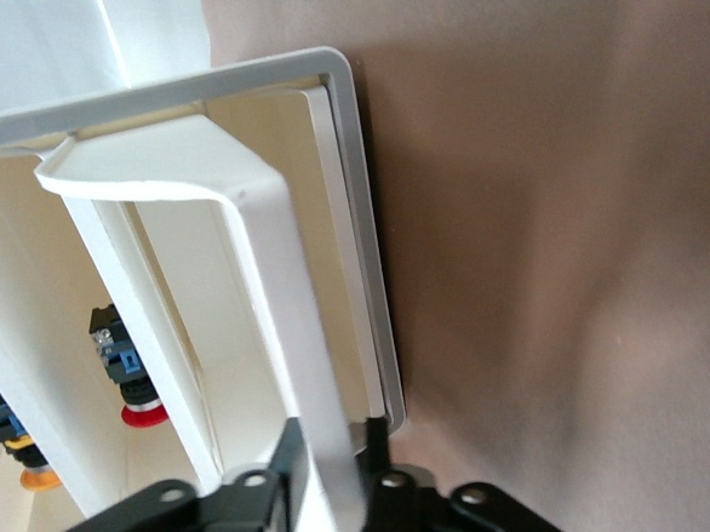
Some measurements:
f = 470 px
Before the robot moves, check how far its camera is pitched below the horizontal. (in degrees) 19 deg.
